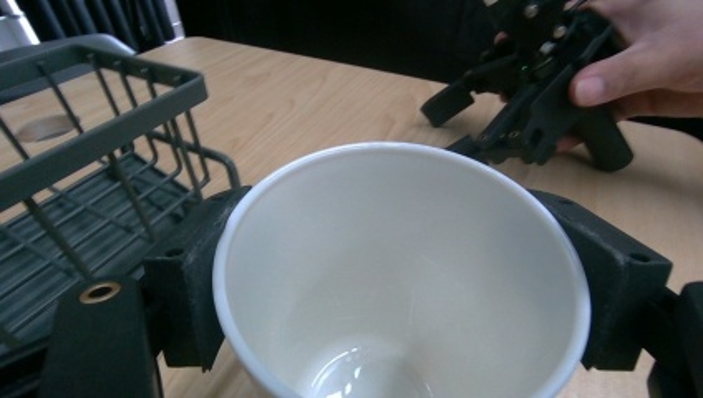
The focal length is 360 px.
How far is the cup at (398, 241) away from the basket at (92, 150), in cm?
10.4 centimeters
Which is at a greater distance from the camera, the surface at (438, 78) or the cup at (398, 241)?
the surface at (438, 78)
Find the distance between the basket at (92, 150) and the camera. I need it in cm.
11.6 centimeters
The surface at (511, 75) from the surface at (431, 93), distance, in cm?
11.7 centimeters
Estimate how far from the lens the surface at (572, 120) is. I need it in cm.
21.4 centimeters
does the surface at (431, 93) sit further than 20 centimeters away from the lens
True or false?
true
